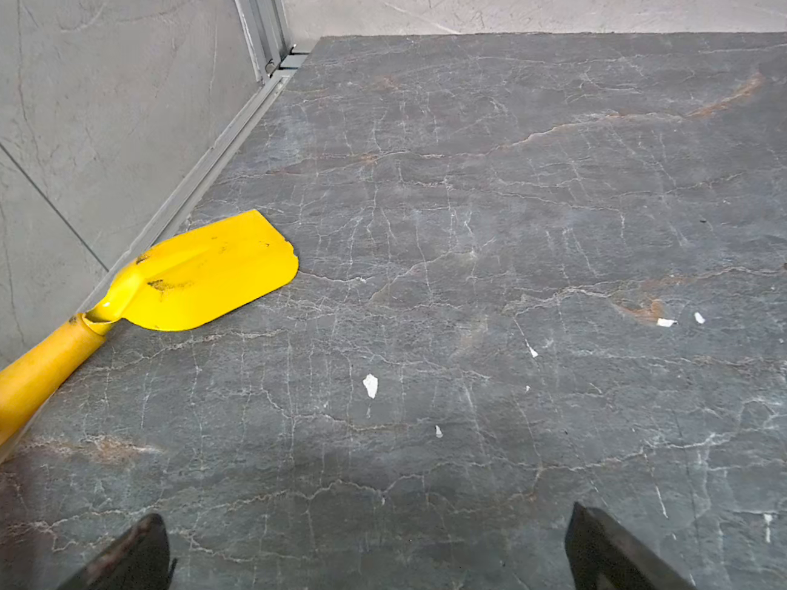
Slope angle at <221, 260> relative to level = 16°
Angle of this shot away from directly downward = 40°
